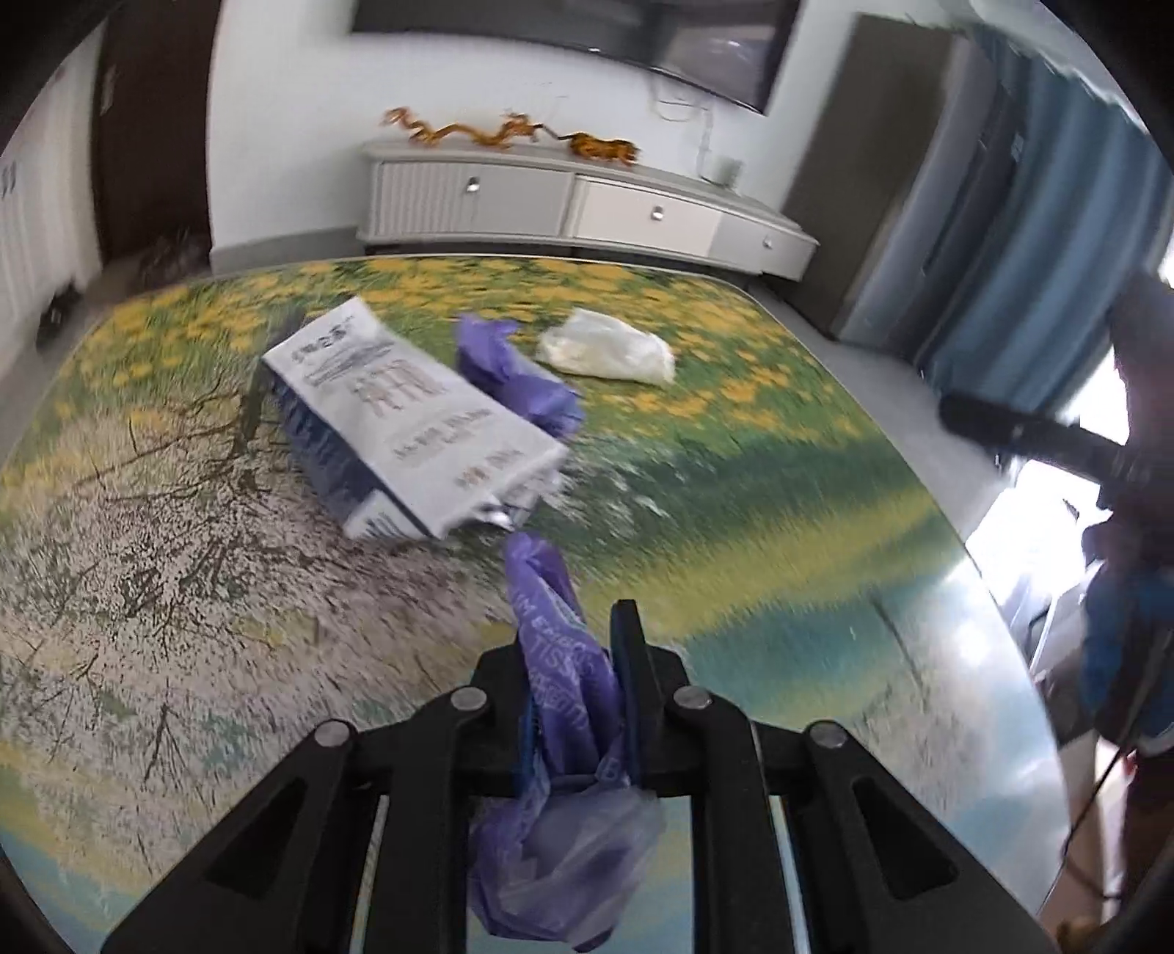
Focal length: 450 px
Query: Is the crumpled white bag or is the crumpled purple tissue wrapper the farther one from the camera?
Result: The crumpled white bag.
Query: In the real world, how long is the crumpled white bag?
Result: 7.5 centimetres.
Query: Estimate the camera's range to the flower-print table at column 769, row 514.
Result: 19.2 centimetres.
